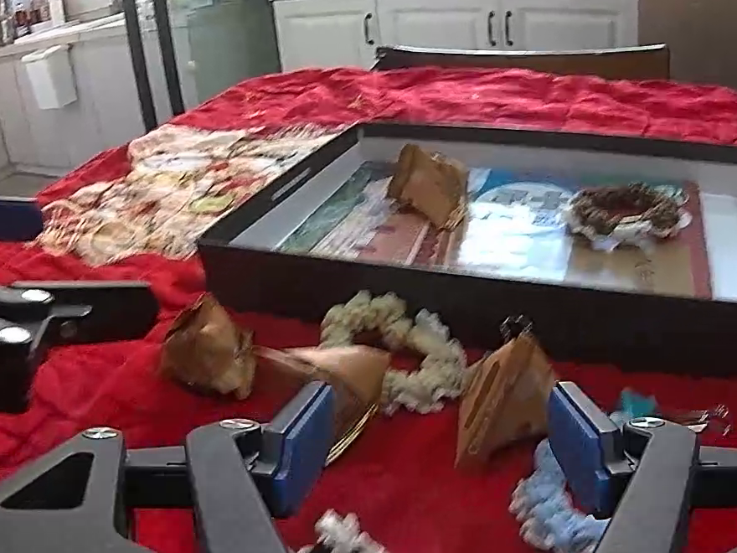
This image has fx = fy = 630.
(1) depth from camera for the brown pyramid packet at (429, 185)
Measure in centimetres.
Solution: roughly 40.4 centimetres
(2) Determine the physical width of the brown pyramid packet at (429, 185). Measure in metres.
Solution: roughly 0.054 metres
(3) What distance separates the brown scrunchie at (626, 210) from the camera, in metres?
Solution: roughly 0.386 metres
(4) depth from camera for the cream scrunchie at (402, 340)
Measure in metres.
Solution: roughly 0.293 metres
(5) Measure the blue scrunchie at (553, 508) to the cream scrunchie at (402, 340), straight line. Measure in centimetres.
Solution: roughly 12.0 centimetres
